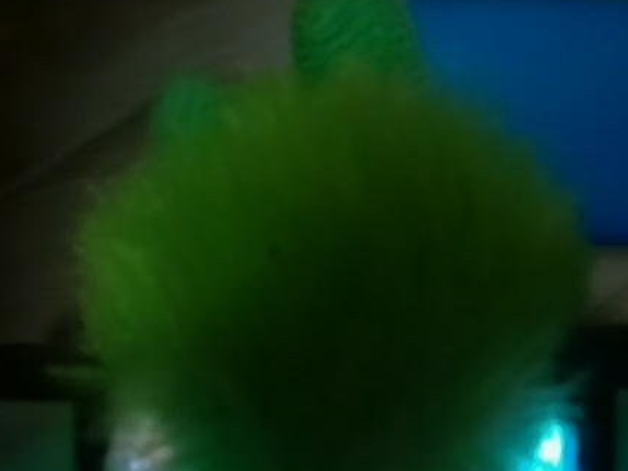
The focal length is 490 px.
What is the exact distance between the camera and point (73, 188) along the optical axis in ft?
0.313

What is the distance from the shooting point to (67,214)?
96 mm

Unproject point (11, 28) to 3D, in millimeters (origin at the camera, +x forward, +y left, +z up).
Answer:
(98, 65, 44)

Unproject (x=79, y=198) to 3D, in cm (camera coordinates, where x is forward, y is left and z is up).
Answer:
(9.5, 4.6, 0.7)

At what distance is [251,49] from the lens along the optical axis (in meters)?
0.091

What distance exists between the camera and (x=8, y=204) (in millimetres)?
98

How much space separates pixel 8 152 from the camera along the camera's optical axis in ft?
0.321

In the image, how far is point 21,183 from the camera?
9.7cm

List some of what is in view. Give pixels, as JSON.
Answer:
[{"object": "plush animal", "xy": [334, 312]}, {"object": "smooth blue flat block", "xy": [613, 121]}]

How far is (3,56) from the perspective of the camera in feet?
0.323

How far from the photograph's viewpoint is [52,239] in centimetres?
9.6

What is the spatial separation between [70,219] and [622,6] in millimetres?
107
